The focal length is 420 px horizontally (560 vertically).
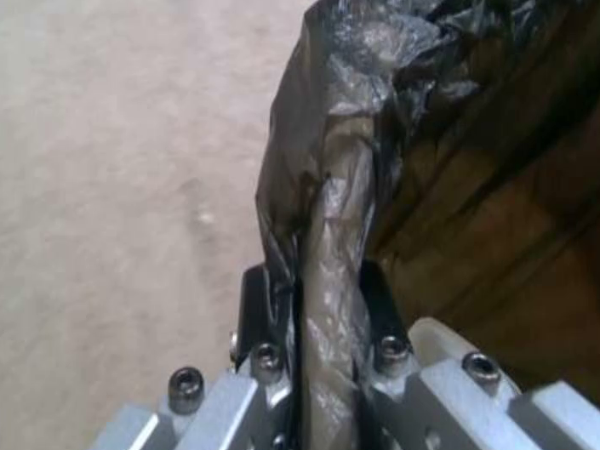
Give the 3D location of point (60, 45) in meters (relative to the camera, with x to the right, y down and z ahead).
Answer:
(-0.413, -0.233, 0.694)

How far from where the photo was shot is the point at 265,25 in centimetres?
82.6

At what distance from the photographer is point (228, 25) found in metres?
0.810

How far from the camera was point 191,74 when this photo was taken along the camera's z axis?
0.712m

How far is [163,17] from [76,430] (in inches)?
23.98

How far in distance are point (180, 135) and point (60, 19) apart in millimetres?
345

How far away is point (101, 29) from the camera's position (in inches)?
29.40

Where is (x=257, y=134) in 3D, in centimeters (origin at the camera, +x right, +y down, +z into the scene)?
(-6.6, -10.5, 64.9)

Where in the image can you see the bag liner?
(338, 188)

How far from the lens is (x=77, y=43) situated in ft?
2.317

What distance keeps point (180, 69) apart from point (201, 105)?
0.284ft

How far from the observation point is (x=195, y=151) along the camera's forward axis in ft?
2.030

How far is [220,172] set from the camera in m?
0.595

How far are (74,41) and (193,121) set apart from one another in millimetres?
265

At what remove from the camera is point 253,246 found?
0.531m
